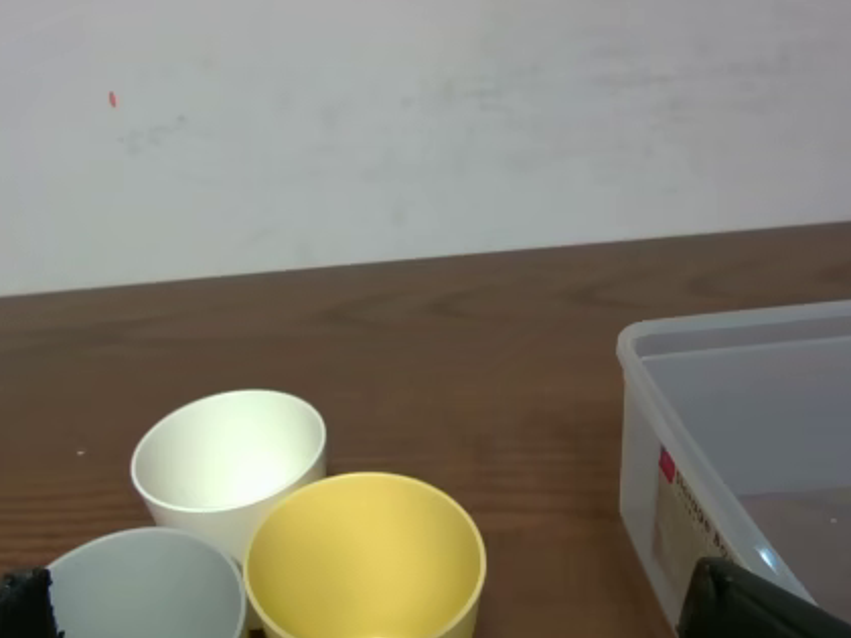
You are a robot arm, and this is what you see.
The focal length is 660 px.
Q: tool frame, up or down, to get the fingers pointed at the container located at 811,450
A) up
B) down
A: B) down
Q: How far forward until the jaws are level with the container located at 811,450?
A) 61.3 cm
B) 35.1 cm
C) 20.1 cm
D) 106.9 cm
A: C) 20.1 cm
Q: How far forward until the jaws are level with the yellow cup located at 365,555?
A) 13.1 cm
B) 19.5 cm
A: A) 13.1 cm
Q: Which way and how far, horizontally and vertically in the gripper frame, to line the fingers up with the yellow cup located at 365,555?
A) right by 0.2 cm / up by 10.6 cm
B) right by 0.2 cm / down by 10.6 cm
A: B) right by 0.2 cm / down by 10.6 cm
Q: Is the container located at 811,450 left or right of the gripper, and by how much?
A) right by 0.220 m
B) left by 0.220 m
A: A) right by 0.220 m
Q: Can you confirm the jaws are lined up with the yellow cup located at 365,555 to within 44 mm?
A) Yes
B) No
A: B) No
